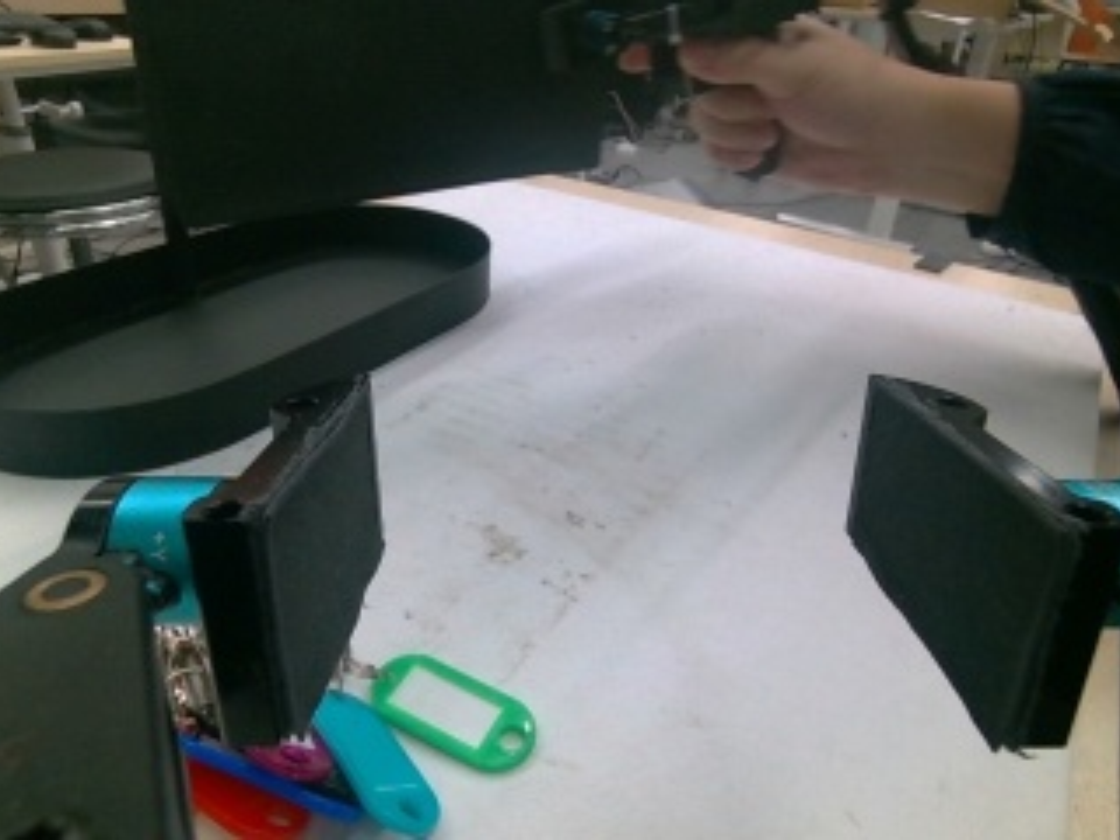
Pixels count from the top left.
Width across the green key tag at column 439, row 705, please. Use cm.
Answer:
2.2 cm
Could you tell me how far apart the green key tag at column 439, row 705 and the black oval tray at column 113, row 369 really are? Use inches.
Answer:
10.1 in
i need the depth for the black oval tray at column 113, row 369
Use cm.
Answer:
36.3 cm
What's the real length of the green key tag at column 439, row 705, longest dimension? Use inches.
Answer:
1.9 in
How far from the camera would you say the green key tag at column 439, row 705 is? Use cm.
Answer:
20.9 cm
